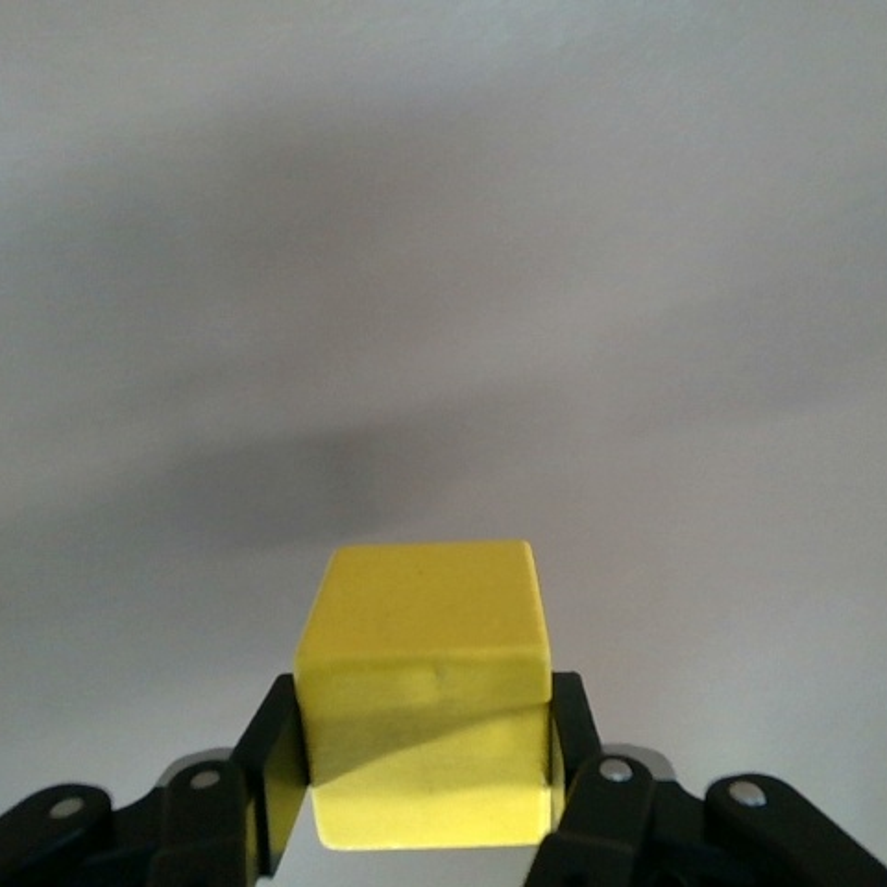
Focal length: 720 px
Operator: Tell me how wide the yellow block is. (Unit: cm)
Robot: ~5 cm
Operator: Checking: how far is the yellow block from my camera right now (cm)?
Robot: ~14 cm
